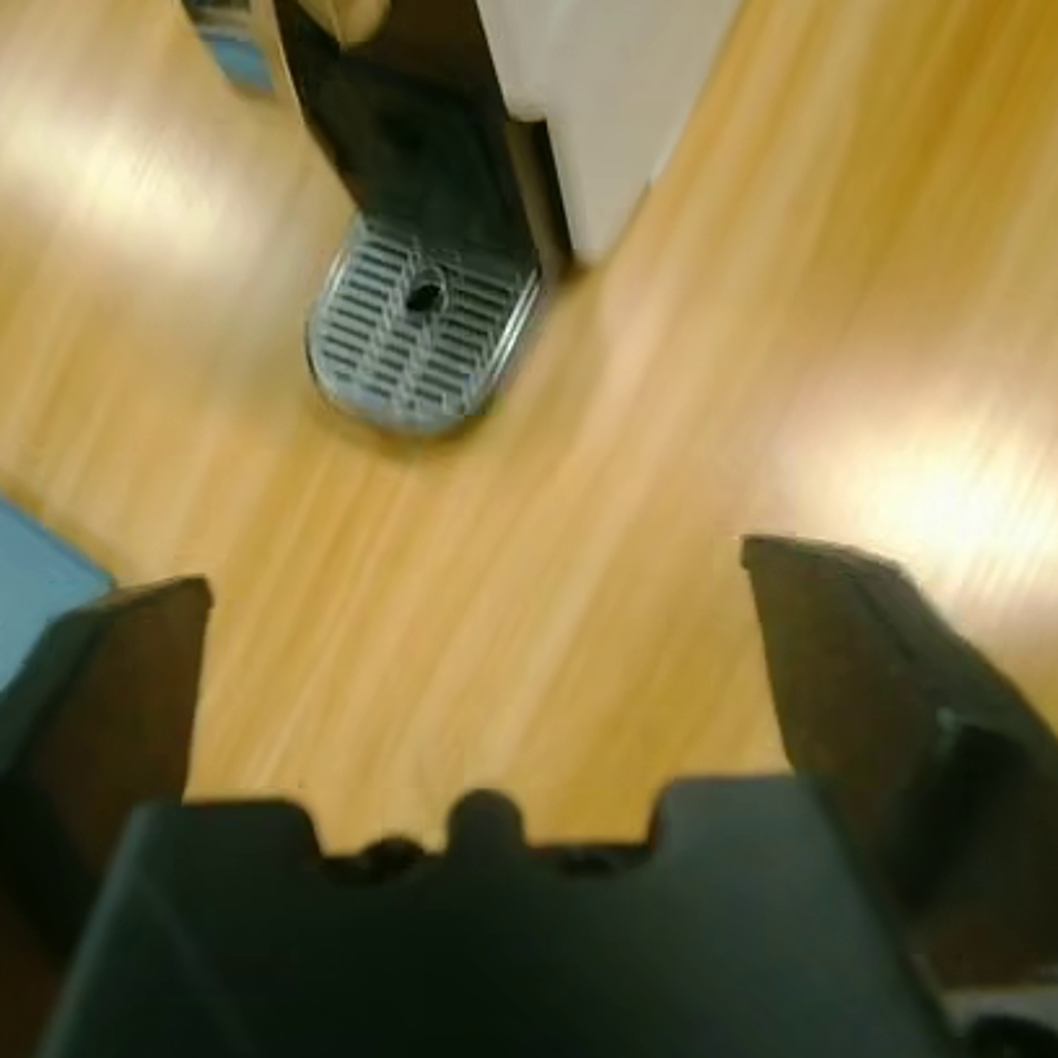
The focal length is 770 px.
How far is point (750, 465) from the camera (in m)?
0.295
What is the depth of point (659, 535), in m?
0.300
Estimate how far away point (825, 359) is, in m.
0.293
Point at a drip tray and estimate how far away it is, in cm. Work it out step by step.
Position in the image: (421, 322)
Opposite edges: (393, 428), (440, 247)
Size in the image = sqrt((440 - 393)^2 + (428 - 247)^2) = 187 px
Physical size ≈ 7.5 cm
Depth = focal length * physical size / size in the image = 770 * 7.5 / 187 = 30.9 cm
